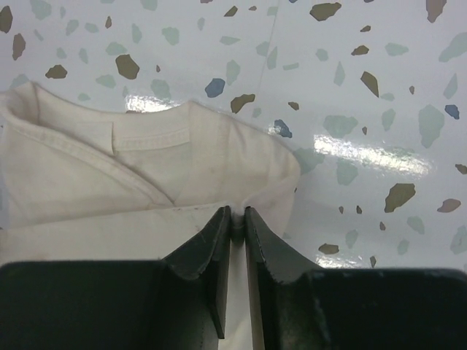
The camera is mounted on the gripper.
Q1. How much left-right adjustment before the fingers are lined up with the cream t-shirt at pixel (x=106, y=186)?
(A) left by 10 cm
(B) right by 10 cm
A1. (A) left by 10 cm

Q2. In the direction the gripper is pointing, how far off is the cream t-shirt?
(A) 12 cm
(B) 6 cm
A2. (B) 6 cm

